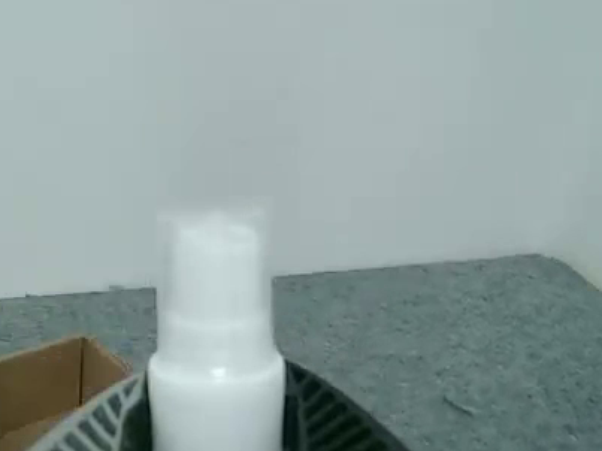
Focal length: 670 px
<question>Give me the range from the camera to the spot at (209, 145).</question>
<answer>around 54.9 centimetres</answer>
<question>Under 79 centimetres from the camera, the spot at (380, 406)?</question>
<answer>yes</answer>
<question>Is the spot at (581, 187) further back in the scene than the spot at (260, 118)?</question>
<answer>yes</answer>
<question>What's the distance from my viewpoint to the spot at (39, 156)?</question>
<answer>around 48.0 centimetres</answer>
